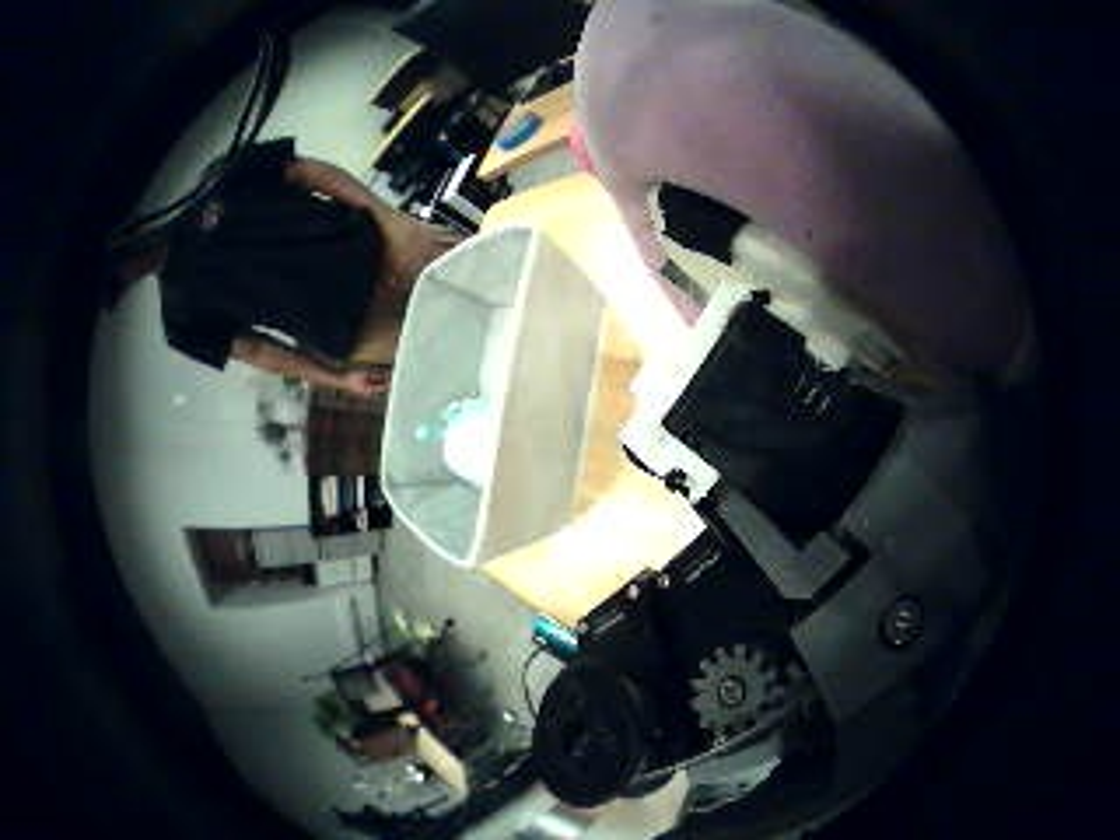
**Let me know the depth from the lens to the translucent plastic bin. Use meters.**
approx. 0.436 m

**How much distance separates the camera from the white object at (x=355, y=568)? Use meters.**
approx. 2.242 m

